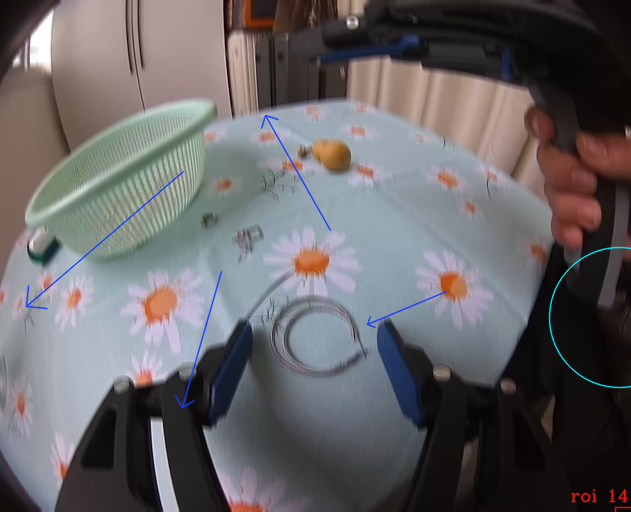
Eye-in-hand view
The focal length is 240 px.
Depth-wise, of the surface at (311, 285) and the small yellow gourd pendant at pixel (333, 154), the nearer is the surface at (311, 285).
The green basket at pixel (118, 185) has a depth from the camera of 0.103 m.
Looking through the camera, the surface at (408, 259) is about 0.163 m away.
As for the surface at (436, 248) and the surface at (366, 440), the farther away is the surface at (436, 248).
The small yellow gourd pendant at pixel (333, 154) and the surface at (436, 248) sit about 0.128 m from each other.
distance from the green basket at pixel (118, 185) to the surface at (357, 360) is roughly 0.168 m
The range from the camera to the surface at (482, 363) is 0.112 m.
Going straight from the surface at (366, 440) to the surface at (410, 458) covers 0.025 m.
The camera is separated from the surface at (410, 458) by 0.083 m.
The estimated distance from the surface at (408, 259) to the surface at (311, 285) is 0.070 m.
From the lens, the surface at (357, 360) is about 0.118 m away.
